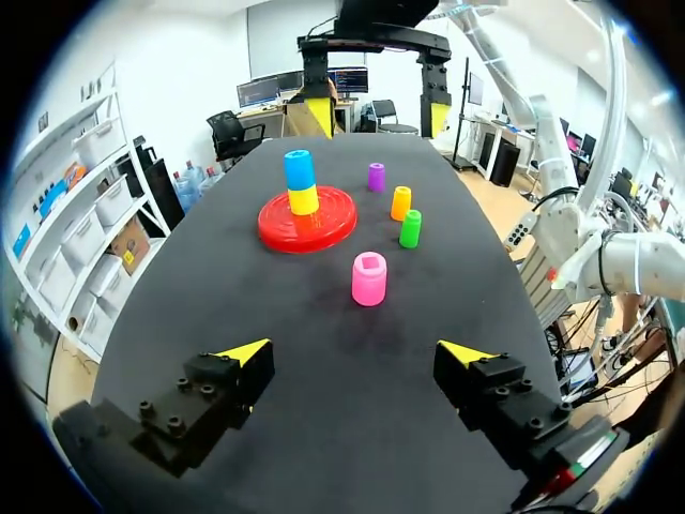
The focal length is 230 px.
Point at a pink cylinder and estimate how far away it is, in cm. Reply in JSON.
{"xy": [369, 276], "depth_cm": 23.2}
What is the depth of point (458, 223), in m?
0.379
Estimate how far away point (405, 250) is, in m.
0.330
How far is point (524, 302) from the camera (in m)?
0.252
